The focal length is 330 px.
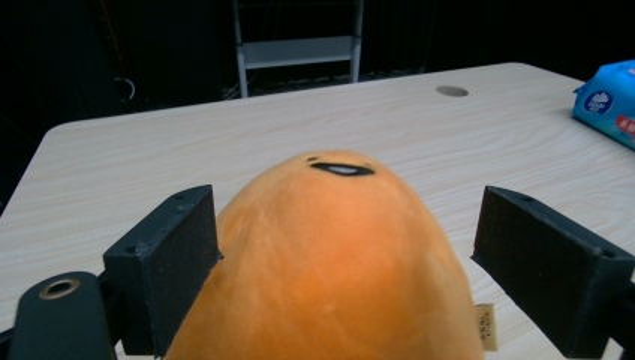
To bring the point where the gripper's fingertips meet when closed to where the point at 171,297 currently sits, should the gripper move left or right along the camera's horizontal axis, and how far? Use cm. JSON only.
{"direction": "left", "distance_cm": 4.3}

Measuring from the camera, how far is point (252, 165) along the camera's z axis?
32.6 cm

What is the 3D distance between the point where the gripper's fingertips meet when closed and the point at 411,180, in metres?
0.212

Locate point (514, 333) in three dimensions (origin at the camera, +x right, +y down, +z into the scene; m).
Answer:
(0.116, 0.090, 0.187)

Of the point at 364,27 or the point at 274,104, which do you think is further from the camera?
the point at 364,27

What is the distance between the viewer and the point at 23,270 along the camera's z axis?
218 mm

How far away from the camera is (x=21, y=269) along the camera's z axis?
0.219 metres

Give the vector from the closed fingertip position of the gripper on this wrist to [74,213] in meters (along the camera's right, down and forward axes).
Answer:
(-0.210, 0.022, 0.152)

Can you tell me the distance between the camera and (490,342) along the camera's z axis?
18.0cm

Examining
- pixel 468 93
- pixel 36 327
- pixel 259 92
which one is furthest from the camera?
pixel 259 92

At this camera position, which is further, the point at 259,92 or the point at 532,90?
the point at 259,92

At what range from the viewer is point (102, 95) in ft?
4.262

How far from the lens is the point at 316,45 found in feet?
6.288

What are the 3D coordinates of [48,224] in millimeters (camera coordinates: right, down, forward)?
(-212, 35, 254)

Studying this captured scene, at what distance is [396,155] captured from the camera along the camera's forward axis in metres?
0.348

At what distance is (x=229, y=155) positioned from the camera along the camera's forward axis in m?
0.343

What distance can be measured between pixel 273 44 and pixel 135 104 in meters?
0.797

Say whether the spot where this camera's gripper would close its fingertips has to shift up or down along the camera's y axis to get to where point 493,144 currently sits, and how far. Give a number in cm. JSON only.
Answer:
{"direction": "up", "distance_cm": 4.6}

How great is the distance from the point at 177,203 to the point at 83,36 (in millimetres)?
1484

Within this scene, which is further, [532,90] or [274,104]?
[532,90]

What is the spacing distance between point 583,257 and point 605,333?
0.67 inches

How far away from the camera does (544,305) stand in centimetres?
7.5

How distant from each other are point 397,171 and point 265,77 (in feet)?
6.291

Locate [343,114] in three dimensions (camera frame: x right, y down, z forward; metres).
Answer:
(0.037, -0.085, 0.429)

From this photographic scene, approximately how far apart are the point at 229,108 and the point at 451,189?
29.8 cm

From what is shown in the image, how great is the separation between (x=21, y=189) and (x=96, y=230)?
0.106 meters

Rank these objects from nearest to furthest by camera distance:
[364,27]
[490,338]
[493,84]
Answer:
1. [490,338]
2. [493,84]
3. [364,27]
